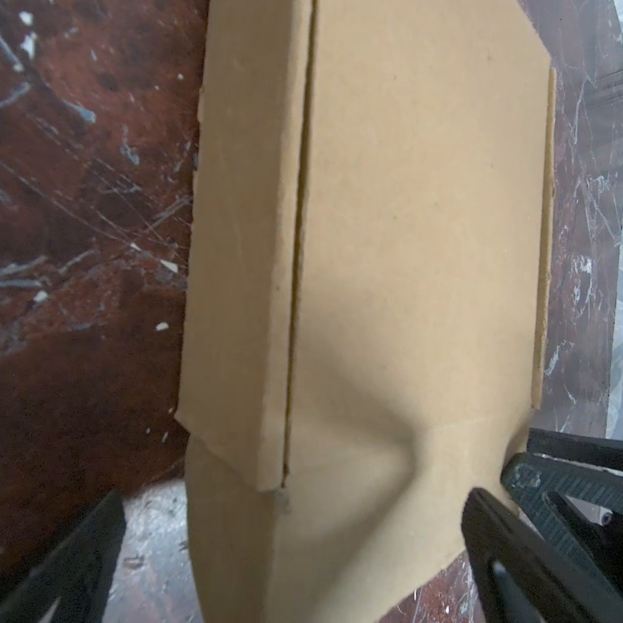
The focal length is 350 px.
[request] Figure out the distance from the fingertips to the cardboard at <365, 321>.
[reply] 2.1 inches.
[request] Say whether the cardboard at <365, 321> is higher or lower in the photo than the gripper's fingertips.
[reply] Higher.
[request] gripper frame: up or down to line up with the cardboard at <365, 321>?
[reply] Up.
